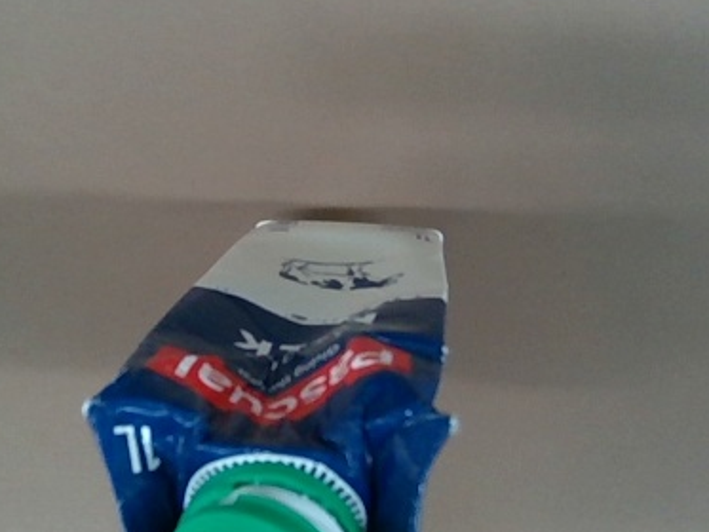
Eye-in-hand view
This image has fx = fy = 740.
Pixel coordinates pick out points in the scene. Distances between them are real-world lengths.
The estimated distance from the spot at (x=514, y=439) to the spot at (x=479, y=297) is 0.088 m.
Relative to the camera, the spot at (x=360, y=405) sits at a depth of 0.109 m.
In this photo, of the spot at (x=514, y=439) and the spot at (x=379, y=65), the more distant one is the spot at (x=514, y=439).
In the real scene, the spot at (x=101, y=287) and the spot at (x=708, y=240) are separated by 0.281 m, point to point.
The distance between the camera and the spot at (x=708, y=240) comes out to 0.339 m.
